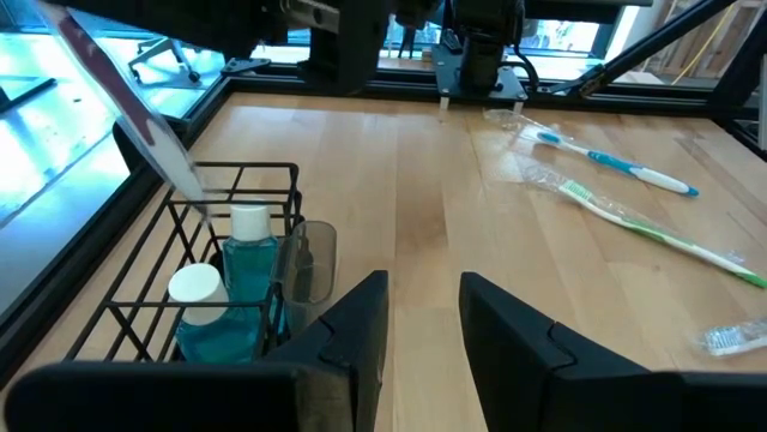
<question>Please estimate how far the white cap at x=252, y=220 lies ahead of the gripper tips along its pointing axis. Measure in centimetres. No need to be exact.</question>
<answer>Around 11 centimetres forward.</answer>
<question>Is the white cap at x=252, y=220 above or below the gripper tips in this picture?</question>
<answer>The white cap at x=252, y=220 appears above the gripper tips in the picture.</answer>
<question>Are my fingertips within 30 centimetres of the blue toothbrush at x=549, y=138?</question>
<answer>No.</answer>
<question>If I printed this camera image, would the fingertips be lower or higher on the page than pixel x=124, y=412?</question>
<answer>The fingertips are higher in the camera image.</answer>
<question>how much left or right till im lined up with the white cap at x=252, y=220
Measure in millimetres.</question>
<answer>Something like 89 millimetres to the left.</answer>
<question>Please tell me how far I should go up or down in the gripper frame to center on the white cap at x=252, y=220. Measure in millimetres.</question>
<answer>Shift 22 millimetres down.</answer>
